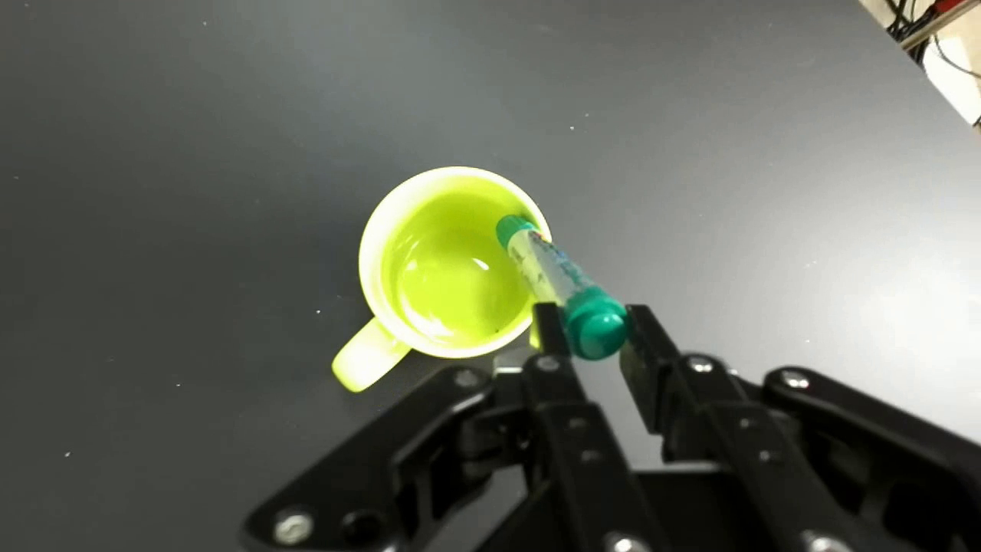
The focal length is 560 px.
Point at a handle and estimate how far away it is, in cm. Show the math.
Location: (372, 351)
Endpoints: (350, 339), (384, 373)
Size in pixels = √((384 - 350)² + (373 - 339)²) = 48 px
True size ≈ 2.2 cm
Distance = focal length × true size / size in pixels = 560 × 2.2 / 48 = 25.7 cm
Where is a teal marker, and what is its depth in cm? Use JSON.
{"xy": [594, 313], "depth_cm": 16.0}
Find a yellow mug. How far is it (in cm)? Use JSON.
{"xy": [447, 296], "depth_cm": 33.4}
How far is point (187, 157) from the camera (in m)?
0.343
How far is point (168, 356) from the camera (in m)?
0.329
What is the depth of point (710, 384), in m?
0.120
